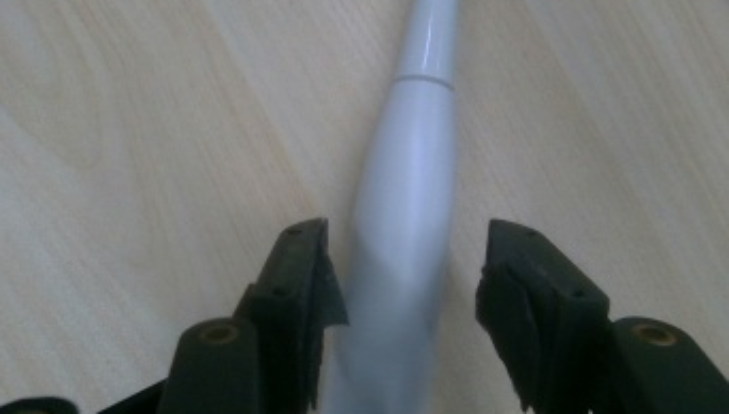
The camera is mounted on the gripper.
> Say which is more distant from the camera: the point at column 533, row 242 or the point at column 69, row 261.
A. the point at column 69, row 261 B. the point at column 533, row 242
A.
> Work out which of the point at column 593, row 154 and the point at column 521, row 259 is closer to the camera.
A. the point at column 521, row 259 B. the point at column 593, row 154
A.
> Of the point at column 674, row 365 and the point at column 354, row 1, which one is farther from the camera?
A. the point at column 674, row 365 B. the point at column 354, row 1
B.
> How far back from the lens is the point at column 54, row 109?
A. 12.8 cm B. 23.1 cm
A.
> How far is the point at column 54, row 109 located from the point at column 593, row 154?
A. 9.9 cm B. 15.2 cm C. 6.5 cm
B.
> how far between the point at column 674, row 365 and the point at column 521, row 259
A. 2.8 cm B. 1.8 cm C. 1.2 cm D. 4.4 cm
A.
